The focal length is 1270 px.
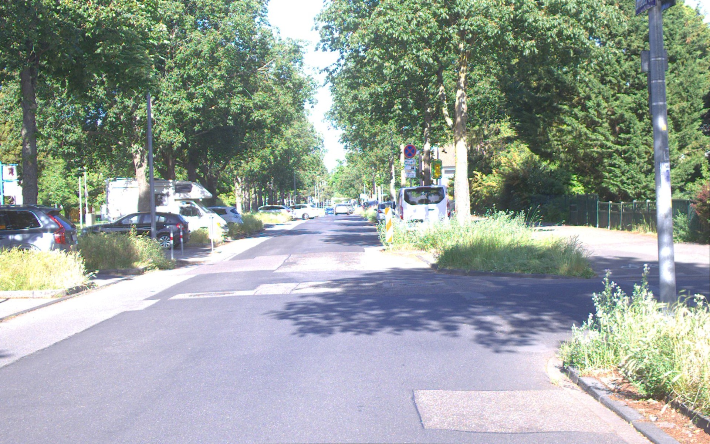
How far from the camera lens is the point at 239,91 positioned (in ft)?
168

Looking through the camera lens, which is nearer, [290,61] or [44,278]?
[44,278]

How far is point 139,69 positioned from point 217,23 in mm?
18817

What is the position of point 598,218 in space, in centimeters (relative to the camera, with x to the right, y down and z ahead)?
(907, 5, 4667)

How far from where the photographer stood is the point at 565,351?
42.0ft

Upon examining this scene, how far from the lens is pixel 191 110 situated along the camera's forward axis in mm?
49736

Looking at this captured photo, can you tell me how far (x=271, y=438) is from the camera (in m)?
8.21

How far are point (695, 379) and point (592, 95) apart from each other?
34.9 meters

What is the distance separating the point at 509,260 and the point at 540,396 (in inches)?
610

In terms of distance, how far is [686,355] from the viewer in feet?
30.0

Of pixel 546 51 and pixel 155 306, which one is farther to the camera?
pixel 546 51

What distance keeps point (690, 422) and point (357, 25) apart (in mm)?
27181

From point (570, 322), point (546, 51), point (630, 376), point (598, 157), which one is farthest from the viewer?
point (598, 157)

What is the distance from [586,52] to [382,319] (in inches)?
843

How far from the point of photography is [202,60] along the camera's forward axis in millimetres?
48099

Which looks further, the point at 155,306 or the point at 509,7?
the point at 509,7

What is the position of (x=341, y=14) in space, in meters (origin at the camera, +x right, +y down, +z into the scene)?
(-0.33, -5.94, 37.38)

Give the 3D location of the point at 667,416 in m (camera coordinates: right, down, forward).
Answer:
(2.20, 1.37, 8.84)

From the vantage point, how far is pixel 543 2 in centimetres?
3210

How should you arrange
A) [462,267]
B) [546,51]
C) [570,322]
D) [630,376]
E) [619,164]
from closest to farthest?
[630,376]
[570,322]
[462,267]
[546,51]
[619,164]

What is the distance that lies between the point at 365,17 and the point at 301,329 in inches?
788

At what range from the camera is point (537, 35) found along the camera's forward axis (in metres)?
33.1

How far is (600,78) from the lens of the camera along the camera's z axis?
4270 cm
